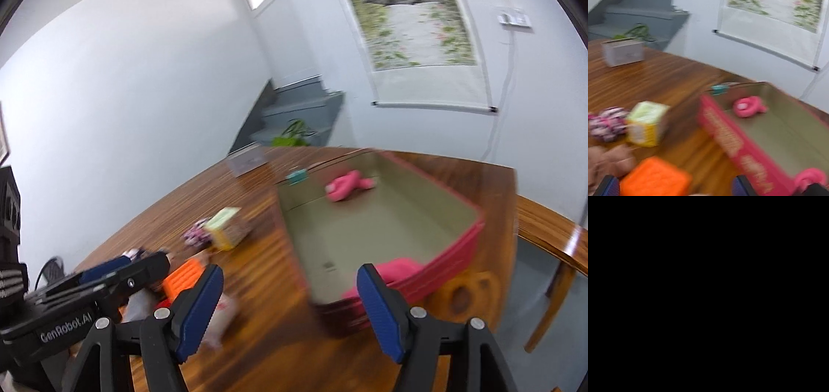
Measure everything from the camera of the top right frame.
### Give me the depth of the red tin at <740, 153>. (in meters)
Estimated at 0.275 m.

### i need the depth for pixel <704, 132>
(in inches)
13.6 in, roughly.

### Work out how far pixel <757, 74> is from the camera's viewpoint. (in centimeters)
It's roughly 143.4 cm from the lens.

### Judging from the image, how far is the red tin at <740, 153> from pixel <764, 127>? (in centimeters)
Around 12.9 cm.

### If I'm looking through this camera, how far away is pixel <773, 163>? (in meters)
Around 0.225 m.

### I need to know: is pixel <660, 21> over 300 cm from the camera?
No

